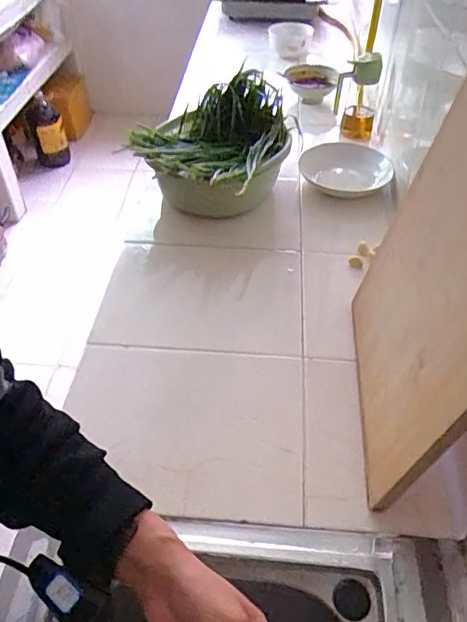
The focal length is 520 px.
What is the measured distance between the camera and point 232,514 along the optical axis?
2.038 ft

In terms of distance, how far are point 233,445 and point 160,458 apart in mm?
97

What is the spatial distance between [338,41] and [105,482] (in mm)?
1931

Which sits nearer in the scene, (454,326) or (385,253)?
(454,326)

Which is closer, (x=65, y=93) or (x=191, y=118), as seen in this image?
(x=191, y=118)

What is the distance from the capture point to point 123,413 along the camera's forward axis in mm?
712

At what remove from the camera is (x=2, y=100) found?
237.9 cm

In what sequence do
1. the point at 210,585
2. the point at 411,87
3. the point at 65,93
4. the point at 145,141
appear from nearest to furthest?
1. the point at 210,585
2. the point at 145,141
3. the point at 411,87
4. the point at 65,93

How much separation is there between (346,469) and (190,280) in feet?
1.612

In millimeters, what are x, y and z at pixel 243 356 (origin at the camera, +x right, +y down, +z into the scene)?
(15, 68, 773)

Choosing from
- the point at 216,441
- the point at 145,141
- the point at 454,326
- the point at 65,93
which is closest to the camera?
the point at 454,326

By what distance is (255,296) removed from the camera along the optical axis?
1.014m

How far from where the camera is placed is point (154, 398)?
0.734m

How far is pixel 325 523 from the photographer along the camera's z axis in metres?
0.616

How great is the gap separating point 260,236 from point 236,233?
0.049m

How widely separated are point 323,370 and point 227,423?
0.545ft

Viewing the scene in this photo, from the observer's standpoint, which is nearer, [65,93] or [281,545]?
[281,545]

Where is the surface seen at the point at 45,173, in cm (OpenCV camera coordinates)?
(-98.9, -72.5, 273.3)

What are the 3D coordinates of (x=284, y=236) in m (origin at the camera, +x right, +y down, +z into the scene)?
(0.117, -0.172, 1.189)

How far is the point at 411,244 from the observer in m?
0.652

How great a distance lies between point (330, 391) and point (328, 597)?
0.266 meters

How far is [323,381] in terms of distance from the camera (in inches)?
29.81

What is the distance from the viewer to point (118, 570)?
40.4 cm
